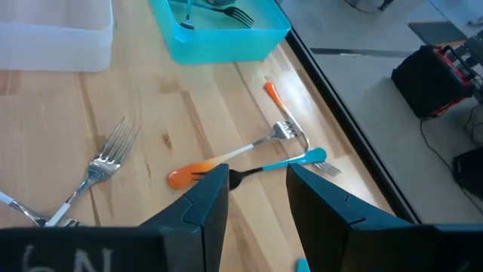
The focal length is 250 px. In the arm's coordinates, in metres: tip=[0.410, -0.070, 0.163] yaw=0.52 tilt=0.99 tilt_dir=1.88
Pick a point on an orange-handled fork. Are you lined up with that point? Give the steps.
Orange-handled fork: at (324, 165)
Where the gripper would land if it went straight down: (199, 244)
Gap right in the image ≈ 0.166 m
Gap up in the image ≈ 0.111 m
Image right, in the arm's axes = (cos(yaw), sin(yaw)) = (cos(0.52), sin(0.52)) = (0.868, 0.497)
Image up, in the arm's axes = (-sin(yaw), cos(yaw)) = (-0.497, 0.868)
Move = gap right × image right + gap up × image up = 0.166 × (0.868, 0.497) + 0.111 × (-0.497, 0.868) = (0.089, 0.179) m
New position = tip + move = (0.410, -0.070) + (0.089, 0.179) = (0.499, 0.109) m
Length of the move = √(0.089² + 0.179²) = 0.200 m
Lined up (within 0.02 m)? 0.200 ≥ 0.02, so no
